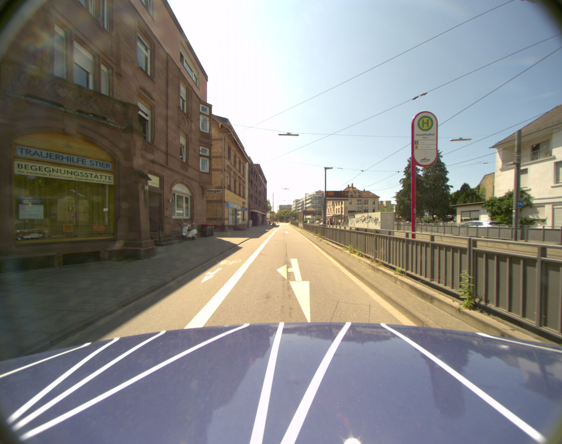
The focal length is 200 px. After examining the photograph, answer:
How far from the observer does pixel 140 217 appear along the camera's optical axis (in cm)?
707

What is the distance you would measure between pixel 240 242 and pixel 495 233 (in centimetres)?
1700

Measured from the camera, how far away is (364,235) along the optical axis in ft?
20.6

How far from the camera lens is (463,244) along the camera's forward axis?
39.7ft

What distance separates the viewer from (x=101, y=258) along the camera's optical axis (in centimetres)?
643

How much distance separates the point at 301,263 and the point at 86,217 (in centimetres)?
763

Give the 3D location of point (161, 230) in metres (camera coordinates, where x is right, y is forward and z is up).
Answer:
(-7.29, 11.95, -0.40)

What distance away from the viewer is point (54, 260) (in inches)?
221

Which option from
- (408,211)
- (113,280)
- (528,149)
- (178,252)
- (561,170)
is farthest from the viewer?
(408,211)

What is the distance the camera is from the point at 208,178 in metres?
16.9

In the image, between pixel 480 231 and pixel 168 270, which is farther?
pixel 480 231

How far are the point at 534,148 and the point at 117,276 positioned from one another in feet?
124

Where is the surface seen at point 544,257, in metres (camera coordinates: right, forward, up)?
(11.12, 8.38, -1.39)

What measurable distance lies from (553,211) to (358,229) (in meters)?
25.2

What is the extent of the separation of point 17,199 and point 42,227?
894 mm

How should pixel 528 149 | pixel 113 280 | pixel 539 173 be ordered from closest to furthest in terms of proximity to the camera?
pixel 113 280
pixel 539 173
pixel 528 149

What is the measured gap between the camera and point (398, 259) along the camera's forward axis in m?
4.36

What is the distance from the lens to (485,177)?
46.1 metres

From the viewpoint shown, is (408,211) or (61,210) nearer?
(61,210)

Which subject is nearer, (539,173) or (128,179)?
(128,179)

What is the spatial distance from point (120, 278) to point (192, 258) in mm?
2984

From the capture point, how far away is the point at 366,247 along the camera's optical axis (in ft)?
20.1

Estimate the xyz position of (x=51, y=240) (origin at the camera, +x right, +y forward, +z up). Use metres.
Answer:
(-7.07, 6.05, -0.49)
